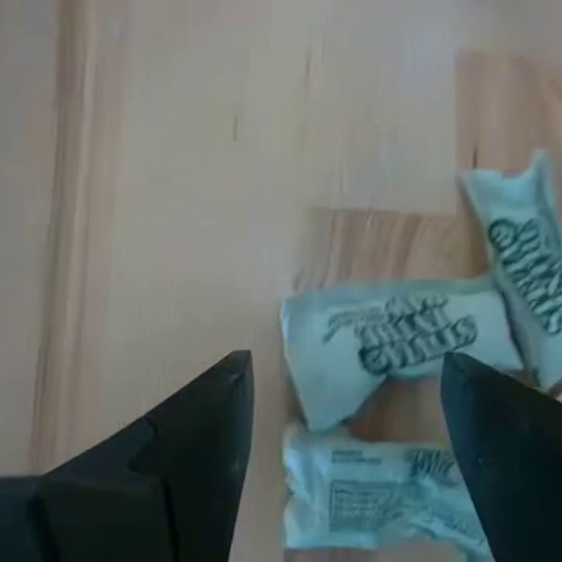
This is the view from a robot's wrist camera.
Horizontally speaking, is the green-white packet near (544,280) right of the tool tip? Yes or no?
Yes.
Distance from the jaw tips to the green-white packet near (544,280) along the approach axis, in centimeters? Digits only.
2.5
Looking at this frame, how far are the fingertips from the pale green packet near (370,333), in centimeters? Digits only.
1.1
